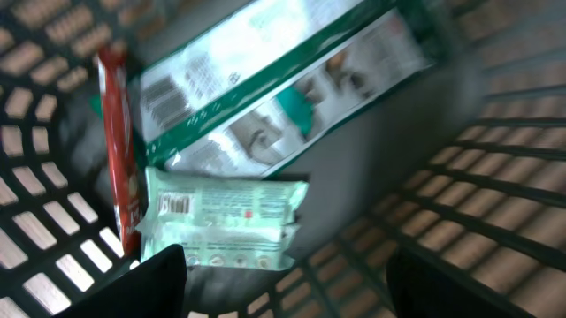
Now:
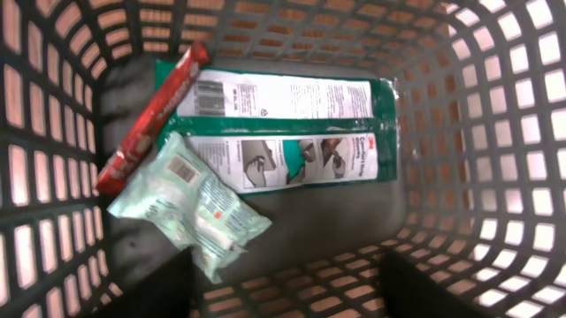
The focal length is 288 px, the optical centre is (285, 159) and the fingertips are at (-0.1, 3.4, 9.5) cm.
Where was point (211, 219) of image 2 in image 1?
[244, 222]
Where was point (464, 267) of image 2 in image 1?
out of view
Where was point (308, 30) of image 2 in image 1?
out of view
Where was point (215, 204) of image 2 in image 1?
[237, 206]
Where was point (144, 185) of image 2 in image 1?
[151, 238]
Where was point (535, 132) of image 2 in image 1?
out of view
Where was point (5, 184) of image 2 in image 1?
out of view
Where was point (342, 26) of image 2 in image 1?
out of view
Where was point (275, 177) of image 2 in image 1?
[288, 143]
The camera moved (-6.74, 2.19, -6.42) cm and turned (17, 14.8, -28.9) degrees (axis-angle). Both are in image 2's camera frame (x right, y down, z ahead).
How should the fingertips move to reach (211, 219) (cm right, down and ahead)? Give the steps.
Match in image 1: (244, 222)
Lens distortion: small
Without the rotation = (244, 222) rotated by (-17, -14.8, 28.9) degrees = (101, 272)
Shift in x = 101 − 211 = -110 px
Pixels from centre = 101 − 285 = -184 px
Depth = (focal length × move right − pixels from centre × move ahead) ÷ shift = (288 × (-6.74) − (-184) × (-6.42)) ÷ (-110) = (-1941.12 − 1181.28) ÷ (-110) = -3122.4 ÷ (-110) = 28.4 cm
Right of the camera = (x − centre x) × depth ÷ focal length = (211 − 285) × 28.4 ÷ 288 = -7.3 cm
Down from the camera = (y − centre y) × depth ÷ focal length = (219 − 159) × 28.4 ÷ 288 = 5.9 cm
From the fingertips = (right, down, depth) − fingertips = (-7.3, 5.9, 28.4) − (-0.1, 3.4, 9.5) = (-7.2, 2.5, 18.9) cm
Between the fingers? no
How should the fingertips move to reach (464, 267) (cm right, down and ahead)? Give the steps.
Match in image 1: out of view, so can't triangulate
Estimated depth ≈ 27.6 cm
Right of the camera ≈ 17.4 cm
Down from the camera ≈ 10.4 cm
From the fingertips = (right, down, depth) − fingertips = (17.4, 10.4, 27.6) − (-0.1, 3.4, 9.5) = (17.5, 7.0, 18.1) cm
Between the fingers? no
